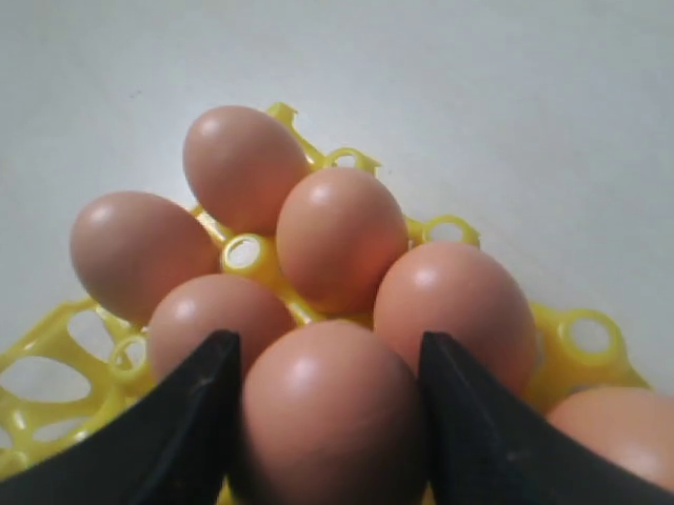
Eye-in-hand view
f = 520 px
Seen from the camera, the brown egg seen at [326, 420] lies at a depth of 90 mm.
Seen from the camera, pixel [135, 270] lies at a depth of 165 mm.
Seen from the camera, pixel [79, 296] lies at a depth of 246 mm.
Seen from the camera, pixel [212, 117] lies at a depth of 175 mm.
Seen from the camera, pixel [453, 312] lies at a depth of 123 mm.
Seen from the camera, pixel [309, 39] lies at a depth of 279 mm.
